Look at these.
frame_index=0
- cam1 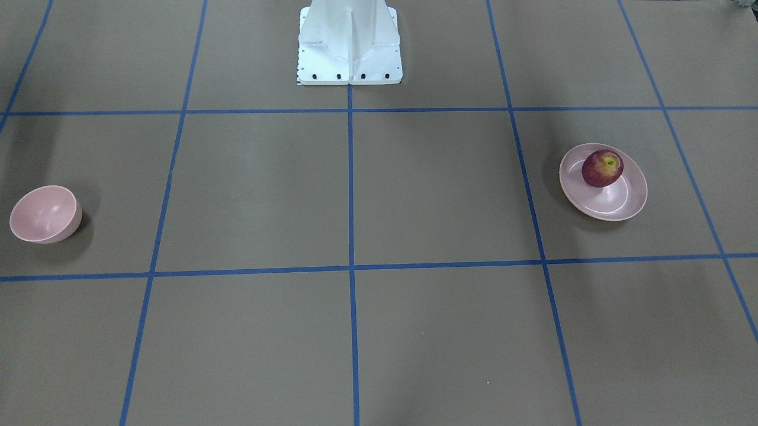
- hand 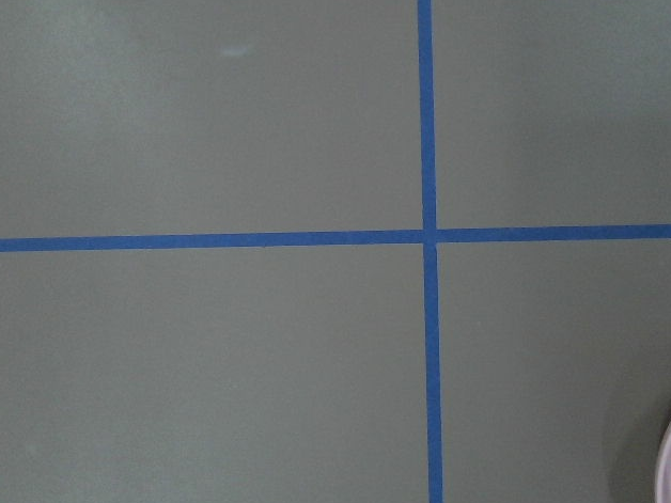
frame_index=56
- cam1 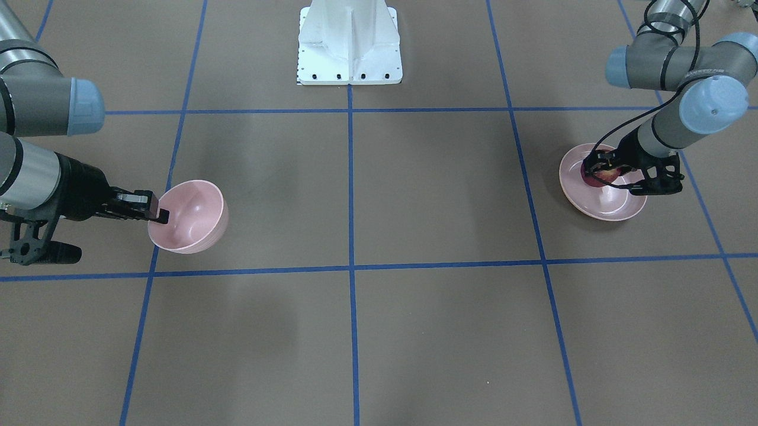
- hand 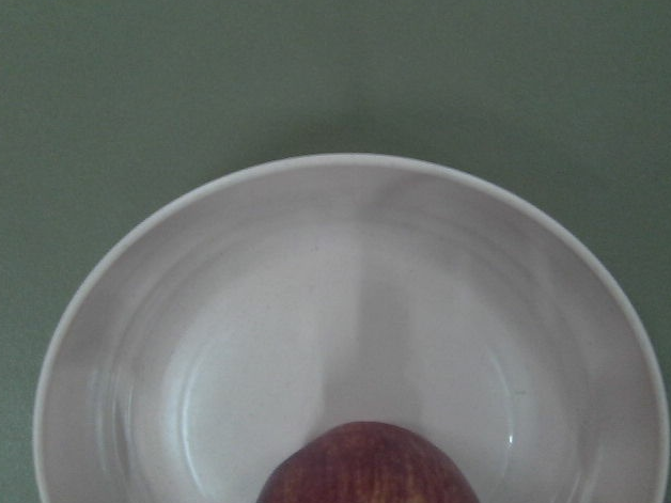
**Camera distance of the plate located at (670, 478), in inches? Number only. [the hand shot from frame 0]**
13.4

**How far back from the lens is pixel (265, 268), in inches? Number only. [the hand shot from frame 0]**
14.6

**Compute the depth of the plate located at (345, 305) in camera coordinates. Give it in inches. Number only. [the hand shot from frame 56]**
6.5

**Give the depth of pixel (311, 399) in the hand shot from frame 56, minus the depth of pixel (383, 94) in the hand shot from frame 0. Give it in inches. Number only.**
-7.8

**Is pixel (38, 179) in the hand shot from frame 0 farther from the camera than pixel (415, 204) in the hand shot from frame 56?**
Yes

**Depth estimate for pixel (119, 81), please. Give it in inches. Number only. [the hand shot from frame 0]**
15.0

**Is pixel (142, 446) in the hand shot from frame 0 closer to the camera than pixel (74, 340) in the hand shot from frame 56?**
No

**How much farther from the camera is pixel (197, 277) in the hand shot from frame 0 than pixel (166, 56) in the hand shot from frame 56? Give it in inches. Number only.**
8.4

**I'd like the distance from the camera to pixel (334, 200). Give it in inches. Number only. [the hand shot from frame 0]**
14.6

